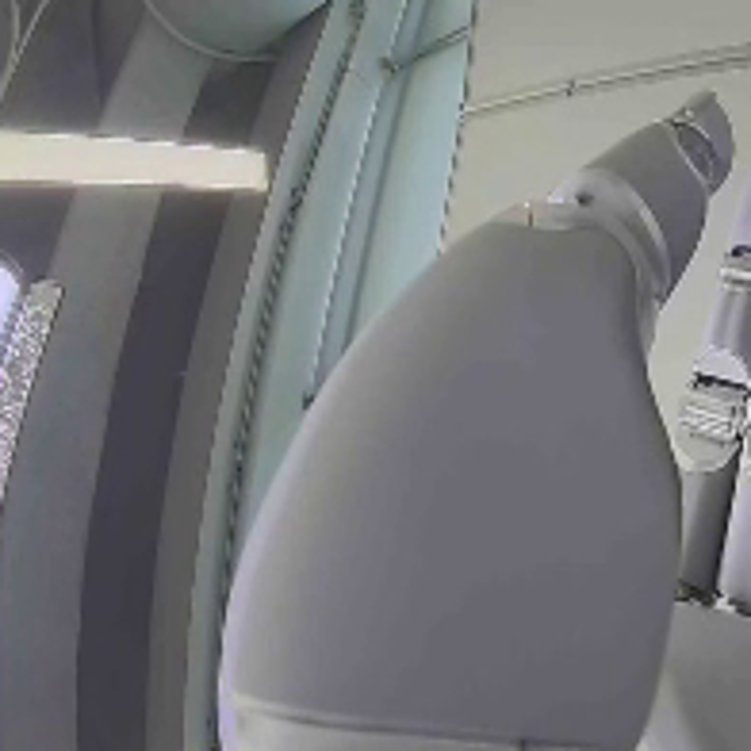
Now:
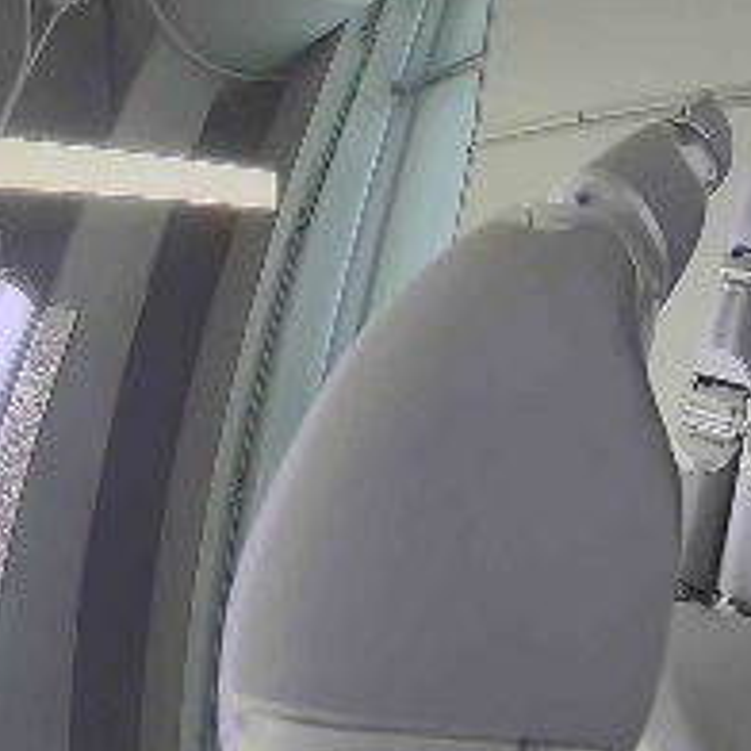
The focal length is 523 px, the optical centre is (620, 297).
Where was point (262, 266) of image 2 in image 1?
[255, 246]
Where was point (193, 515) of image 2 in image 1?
[192, 498]
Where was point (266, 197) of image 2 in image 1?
[257, 177]
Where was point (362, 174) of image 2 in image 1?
[353, 151]
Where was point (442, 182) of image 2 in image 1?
[434, 155]
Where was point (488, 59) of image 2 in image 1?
[477, 31]
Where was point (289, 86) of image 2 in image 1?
[278, 65]
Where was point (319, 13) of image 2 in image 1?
out of view
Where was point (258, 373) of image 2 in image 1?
[254, 354]
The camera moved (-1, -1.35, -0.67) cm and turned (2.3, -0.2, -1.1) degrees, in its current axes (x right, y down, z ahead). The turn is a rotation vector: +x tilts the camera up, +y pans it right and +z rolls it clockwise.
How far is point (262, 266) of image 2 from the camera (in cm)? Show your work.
In image 1: (255, 246)
Lens distortion: too large to triangulate
Estimated depth ≈ 139.4 cm
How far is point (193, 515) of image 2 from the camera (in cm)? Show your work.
In image 1: (192, 498)
Lens distortion: too large to triangulate
Estimated depth ≈ 114.7 cm
